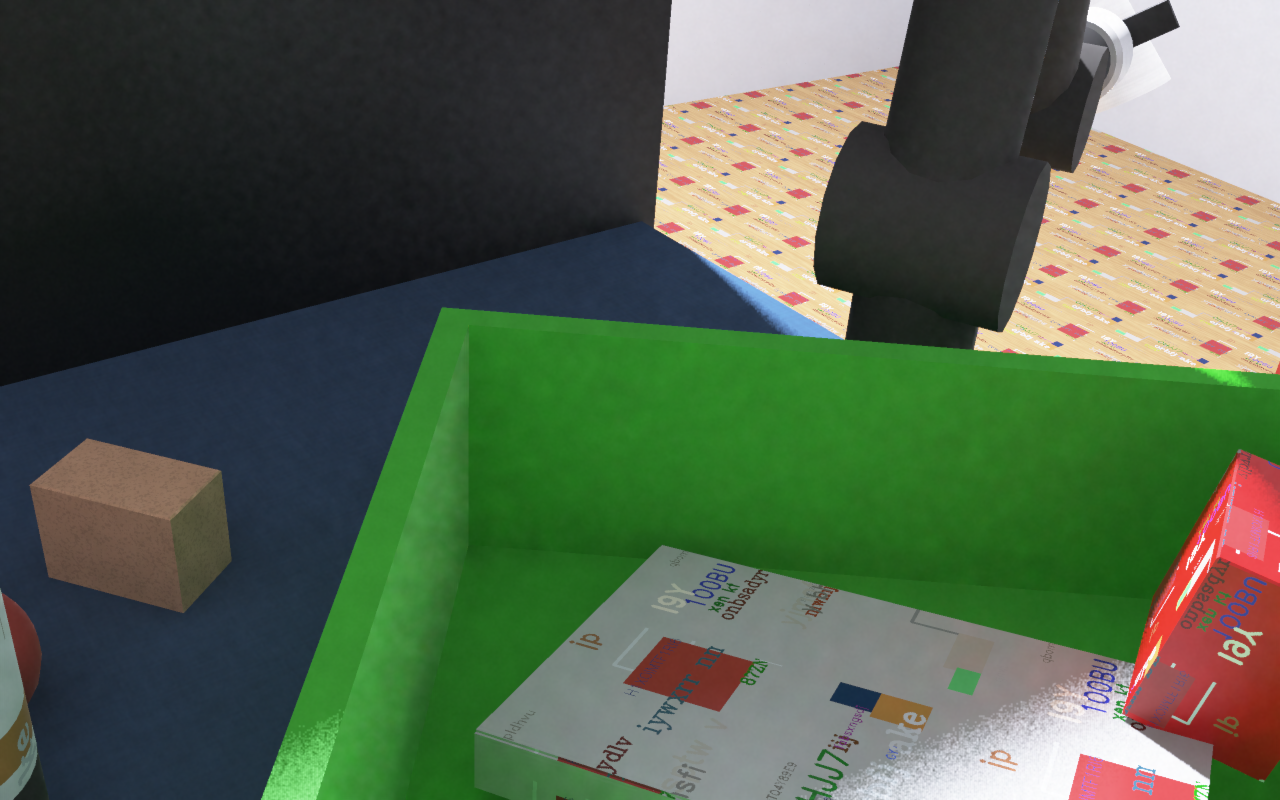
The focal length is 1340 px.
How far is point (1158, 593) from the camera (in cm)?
53.5
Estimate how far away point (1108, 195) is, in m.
3.64
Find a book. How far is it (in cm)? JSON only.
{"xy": [817, 704], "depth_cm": 48.7}
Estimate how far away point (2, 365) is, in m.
0.72
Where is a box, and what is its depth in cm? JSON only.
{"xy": [1220, 627], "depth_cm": 45.3}
